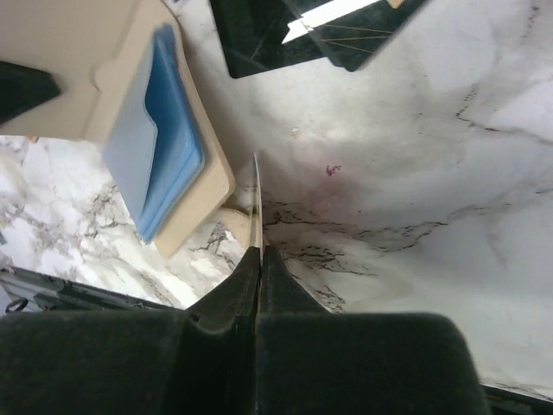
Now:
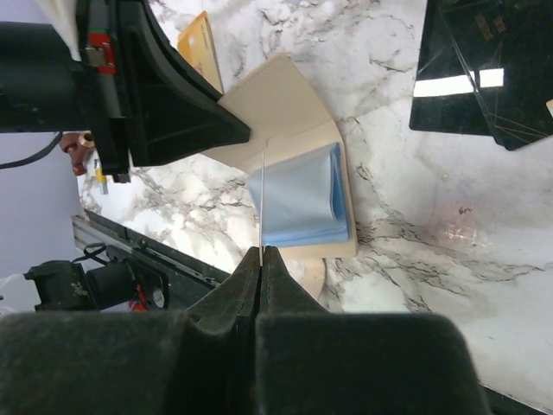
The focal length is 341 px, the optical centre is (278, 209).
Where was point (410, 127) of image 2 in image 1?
[231, 75]
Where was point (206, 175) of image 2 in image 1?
[73, 198]
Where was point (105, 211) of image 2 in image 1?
[16, 260]
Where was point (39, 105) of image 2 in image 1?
moved
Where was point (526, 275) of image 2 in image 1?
[430, 235]
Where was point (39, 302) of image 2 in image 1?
out of view
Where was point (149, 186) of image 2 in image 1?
[34, 225]
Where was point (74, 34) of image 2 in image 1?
out of view
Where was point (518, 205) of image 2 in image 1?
[391, 145]
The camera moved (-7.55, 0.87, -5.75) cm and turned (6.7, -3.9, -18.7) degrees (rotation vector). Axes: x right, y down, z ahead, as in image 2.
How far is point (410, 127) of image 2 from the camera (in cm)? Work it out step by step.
In image 1: (231, 75)
Lens distortion: small
Without the rotation = (231, 75) rotated by (-6.7, 3.9, 18.7) degrees = (293, 115)
Parallax in x = 293 − 410 = -117 px
Pixels from centre = 293 − 278 = 15 px
Depth = (focal length × move right − pixels from centre × move ahead) ÷ parallax = (341 × (-7.55) − 15 × (-5.75)) ÷ (-117) = (-2574.55 − (-86.25)) ÷ (-117) = -2488.3 ÷ (-117) = 21.3 cm
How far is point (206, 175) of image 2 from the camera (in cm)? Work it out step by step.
In image 1: (73, 198)
Lens distortion: small
Without the rotation = (73, 198) rotated by (-6.7, 3.9, 18.7) degrees = (112, 178)
Parallax in x = 112 − 206 = -94 px
Pixels from centre = 112 − 278 = -166 px
Depth = (focal length × move right − pixels from centre × move ahead) ÷ parallax = (341 × (-7.55) − (-166) × (-5.75)) ÷ (-94) = (-2574.55 − 954.5) ÷ (-94) = -3529.05 ÷ (-94) = 37.5 cm
